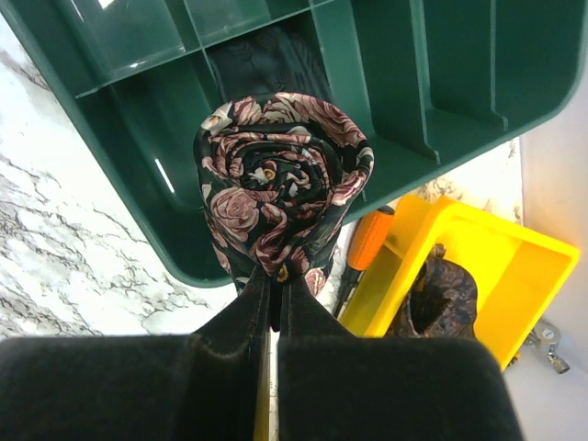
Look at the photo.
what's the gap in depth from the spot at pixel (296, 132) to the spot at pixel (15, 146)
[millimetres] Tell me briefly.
Estimated 69 mm.
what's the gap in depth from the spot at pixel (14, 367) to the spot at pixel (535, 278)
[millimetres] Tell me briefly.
Estimated 397 mm.
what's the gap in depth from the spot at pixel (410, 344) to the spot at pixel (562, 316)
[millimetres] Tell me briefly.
Estimated 457 mm.
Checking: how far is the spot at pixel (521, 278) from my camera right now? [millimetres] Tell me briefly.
Approximately 442 mm.
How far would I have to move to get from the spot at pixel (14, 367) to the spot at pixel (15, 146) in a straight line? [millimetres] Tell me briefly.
Roughly 236 mm.
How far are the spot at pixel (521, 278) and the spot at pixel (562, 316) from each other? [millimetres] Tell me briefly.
My estimate is 117 mm.
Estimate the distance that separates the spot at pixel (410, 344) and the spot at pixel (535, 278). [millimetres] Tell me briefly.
Approximately 486 mm.
